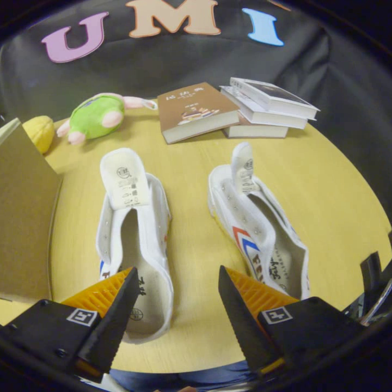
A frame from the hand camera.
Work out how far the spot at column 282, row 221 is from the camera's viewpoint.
18.6 centimeters
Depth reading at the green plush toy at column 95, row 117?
30.1 centimeters
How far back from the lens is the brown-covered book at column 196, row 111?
34.9 centimeters
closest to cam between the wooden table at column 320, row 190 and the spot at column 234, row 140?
the wooden table at column 320, row 190
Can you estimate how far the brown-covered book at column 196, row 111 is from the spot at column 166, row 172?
17.5 centimeters
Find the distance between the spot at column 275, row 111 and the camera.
34.7 centimeters
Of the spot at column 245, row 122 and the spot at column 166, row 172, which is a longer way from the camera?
the spot at column 245, row 122
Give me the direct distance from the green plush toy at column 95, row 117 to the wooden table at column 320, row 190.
50.0 centimeters
